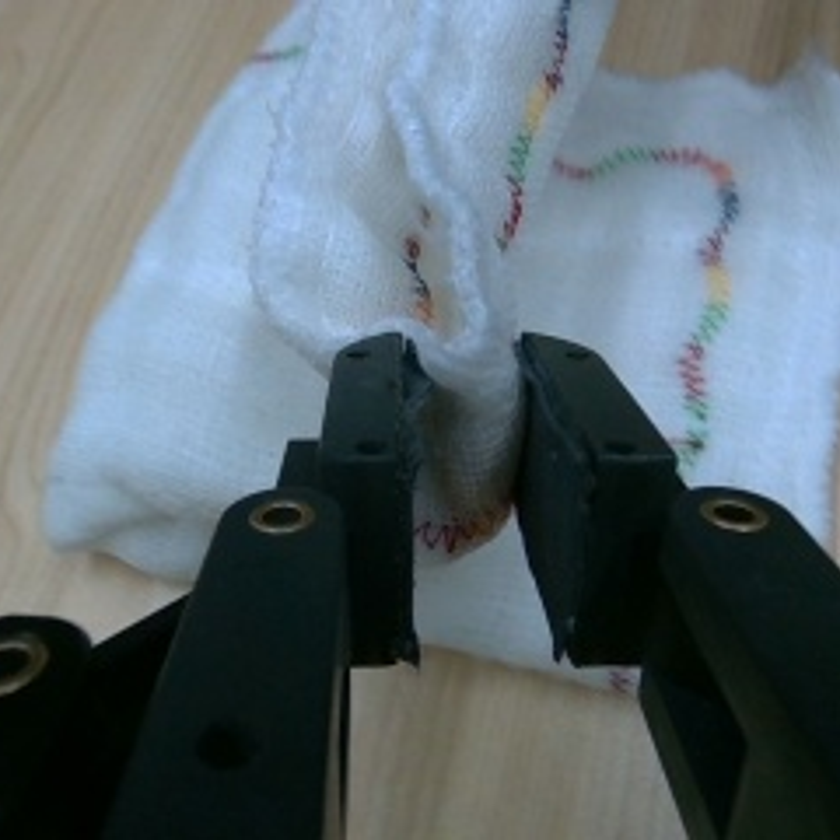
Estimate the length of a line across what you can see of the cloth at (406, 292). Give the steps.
Real span ≈ 16.0 cm
Edge pixels: (150, 227), (839, 404)
Apparent span = √((839 − 150)² + (404 − 227)²) = 711 px
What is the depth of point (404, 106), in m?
0.099
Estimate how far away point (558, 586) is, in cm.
8.5
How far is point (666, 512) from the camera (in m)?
0.075
